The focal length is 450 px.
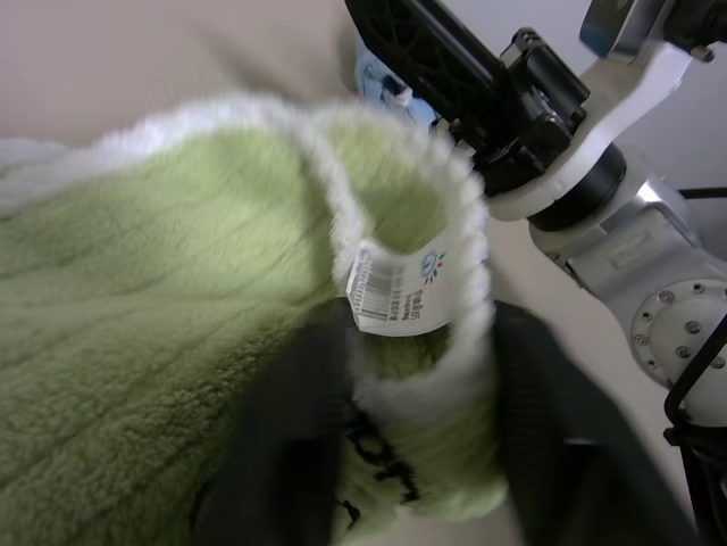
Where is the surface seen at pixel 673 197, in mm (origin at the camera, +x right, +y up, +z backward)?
(123, 31, -177)

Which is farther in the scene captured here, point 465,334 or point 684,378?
point 684,378

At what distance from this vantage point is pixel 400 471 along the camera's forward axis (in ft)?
0.27

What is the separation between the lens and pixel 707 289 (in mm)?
175

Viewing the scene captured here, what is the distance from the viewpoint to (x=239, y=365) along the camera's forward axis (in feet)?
0.29

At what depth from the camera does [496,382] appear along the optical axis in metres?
0.08

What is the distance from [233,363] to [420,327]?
3.9 centimetres

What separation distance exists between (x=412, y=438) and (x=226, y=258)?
59mm

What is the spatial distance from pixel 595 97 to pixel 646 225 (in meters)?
0.06

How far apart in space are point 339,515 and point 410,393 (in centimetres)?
2.6

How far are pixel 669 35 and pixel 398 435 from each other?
0.503ft

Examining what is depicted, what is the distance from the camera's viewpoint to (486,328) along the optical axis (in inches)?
3.25

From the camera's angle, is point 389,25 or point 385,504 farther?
point 389,25

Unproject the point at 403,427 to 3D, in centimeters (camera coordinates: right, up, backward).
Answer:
(0.7, -2.8, -8.3)

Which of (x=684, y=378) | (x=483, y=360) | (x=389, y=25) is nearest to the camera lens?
(x=483, y=360)

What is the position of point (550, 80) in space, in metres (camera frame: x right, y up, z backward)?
(0.065, 0.067, -0.153)

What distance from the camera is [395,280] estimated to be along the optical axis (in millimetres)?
112

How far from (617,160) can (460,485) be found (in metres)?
0.15

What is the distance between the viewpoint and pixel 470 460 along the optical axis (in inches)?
3.13

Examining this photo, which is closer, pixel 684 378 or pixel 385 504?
pixel 385 504

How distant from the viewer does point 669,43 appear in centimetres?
14.4

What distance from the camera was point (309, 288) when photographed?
0.387 ft

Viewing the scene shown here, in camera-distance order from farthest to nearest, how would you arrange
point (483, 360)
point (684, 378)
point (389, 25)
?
point (684, 378) > point (389, 25) > point (483, 360)
